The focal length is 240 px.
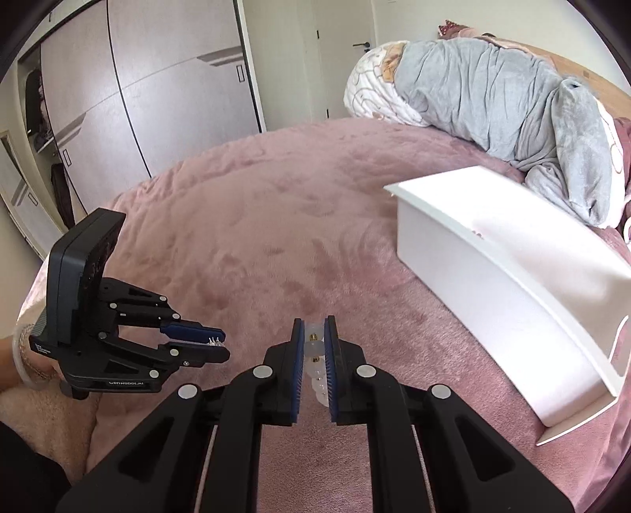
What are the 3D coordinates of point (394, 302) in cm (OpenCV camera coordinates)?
(8.5, 4.2, 24.6)

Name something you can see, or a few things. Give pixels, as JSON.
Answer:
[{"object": "white bead bracelet", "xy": [316, 349]}]

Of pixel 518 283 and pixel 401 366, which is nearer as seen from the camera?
pixel 518 283

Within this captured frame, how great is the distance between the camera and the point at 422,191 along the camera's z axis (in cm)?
26.0

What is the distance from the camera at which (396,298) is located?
251mm

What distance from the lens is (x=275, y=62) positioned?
1752 mm

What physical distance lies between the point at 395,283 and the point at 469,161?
53.4 centimetres

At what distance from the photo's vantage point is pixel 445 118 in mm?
618

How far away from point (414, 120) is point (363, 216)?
2.135 ft

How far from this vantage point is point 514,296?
0.426 ft

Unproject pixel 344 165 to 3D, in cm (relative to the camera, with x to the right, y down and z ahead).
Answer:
(6.7, -22.4, 52.7)

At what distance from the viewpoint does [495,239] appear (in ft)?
0.936

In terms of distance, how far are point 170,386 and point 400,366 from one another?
9.00 inches

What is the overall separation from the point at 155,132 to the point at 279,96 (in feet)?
4.365

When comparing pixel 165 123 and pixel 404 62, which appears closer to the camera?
pixel 404 62

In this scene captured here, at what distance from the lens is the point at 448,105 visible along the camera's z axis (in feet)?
1.861

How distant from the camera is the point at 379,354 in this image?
19.9 centimetres

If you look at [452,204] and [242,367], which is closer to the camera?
[242,367]
